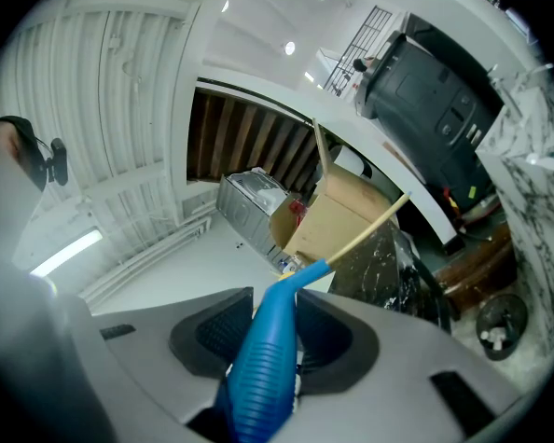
Query: What's the depth to the spot at [319, 176]?
Result: The spot at [319, 176] appears at a camera distance of 1.45m.
Query: camera to the spot at [157, 175] distance pls
Result: The distance from the camera to the spot at [157, 175] comes out to 1.32m.
Query: Does the spot at [359, 103] lie beyond 0.3m of the camera?
Result: Yes
Query: Is the spot at [256, 246] at less than 1m from the camera?
Result: No
Query: How long would a straight line from the spot at [201, 214] to the spot at [319, 176] be?
Result: Taking depth into account, the spot at [201, 214] and the spot at [319, 176] are 2.15m apart.
Query: Distance from the spot at [267, 243] to the spot at [157, 175]?
Result: Measured point to point, the spot at [157, 175] and the spot at [267, 243] are 1.55m apart.
